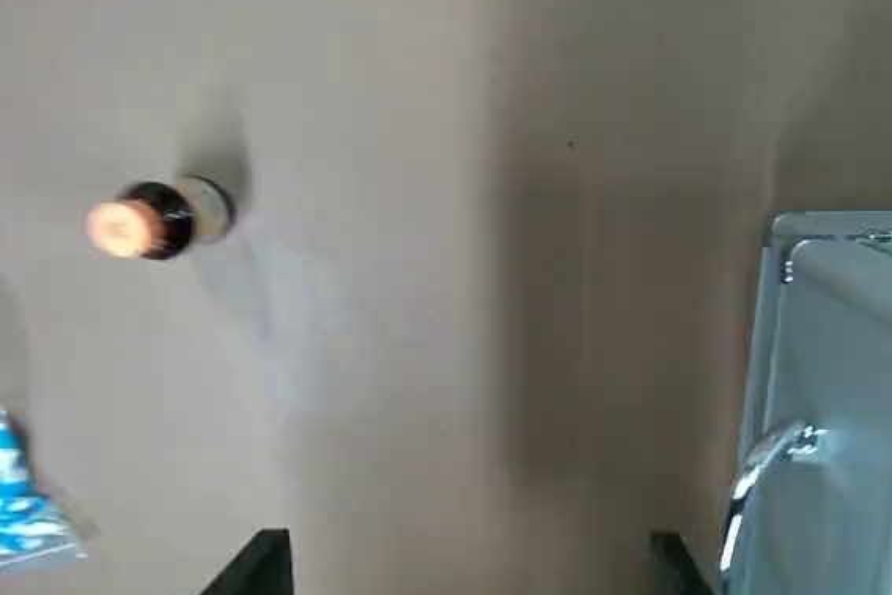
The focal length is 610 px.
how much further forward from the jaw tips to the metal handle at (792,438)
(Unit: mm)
~109 mm
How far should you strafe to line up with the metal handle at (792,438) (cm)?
right by 13.0 cm
